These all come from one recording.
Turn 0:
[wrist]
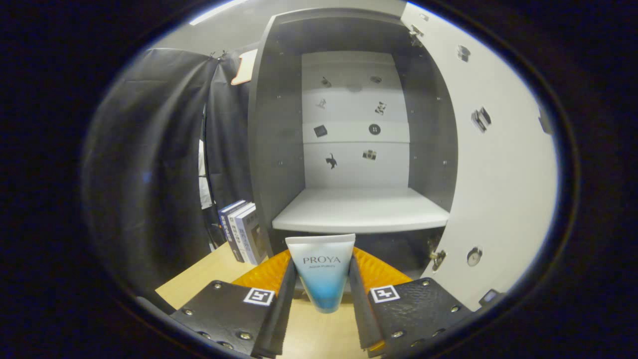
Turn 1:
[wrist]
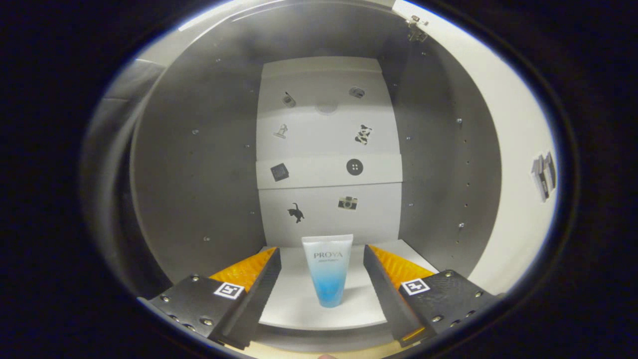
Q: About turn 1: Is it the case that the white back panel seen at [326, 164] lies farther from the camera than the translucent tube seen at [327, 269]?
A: Yes
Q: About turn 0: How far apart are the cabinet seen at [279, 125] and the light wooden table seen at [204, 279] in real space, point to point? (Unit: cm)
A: 63.6
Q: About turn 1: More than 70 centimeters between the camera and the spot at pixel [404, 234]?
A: No
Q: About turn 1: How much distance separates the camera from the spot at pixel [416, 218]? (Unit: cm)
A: 28.5
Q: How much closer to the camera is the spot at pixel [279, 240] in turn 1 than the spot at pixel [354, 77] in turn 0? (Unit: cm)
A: 5.9
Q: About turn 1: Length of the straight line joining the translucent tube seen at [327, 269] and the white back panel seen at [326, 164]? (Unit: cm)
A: 26.2
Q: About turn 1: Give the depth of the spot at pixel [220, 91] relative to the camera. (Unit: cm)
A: 18.8
